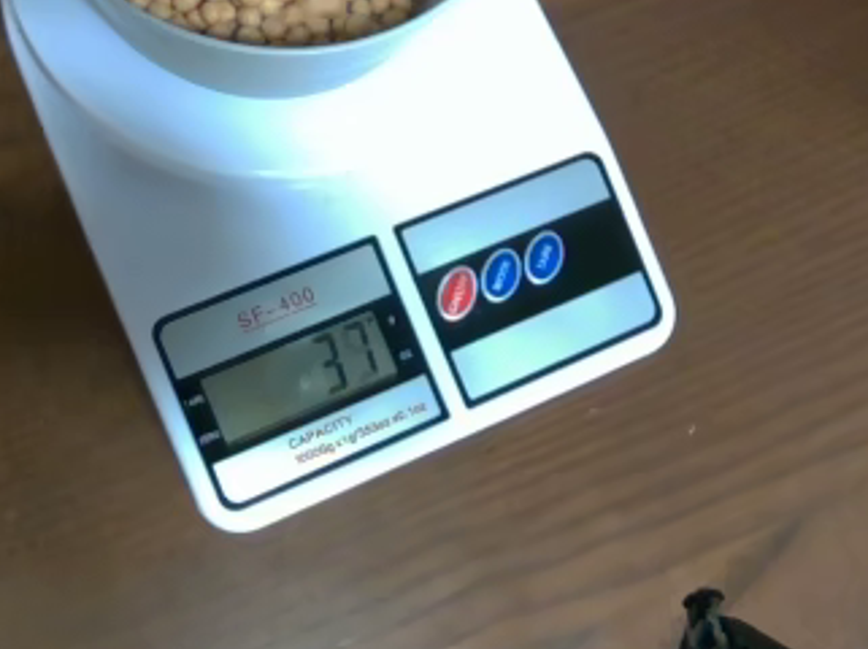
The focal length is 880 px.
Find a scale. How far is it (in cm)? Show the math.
Position in the image: (247, 209)
Opposite edges: (79, 218), (563, 54)
Size in the image = √((563 − 79)² + (218 − 54)²) = 511 px
Physical size ≈ 15.1 cm
Depth = focal length × physical size ÷ size in the image = 880 × 15.1 ÷ 511 = 26.0 cm
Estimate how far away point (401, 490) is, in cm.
25.6
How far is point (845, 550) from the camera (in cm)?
26.8
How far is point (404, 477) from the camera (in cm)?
25.6
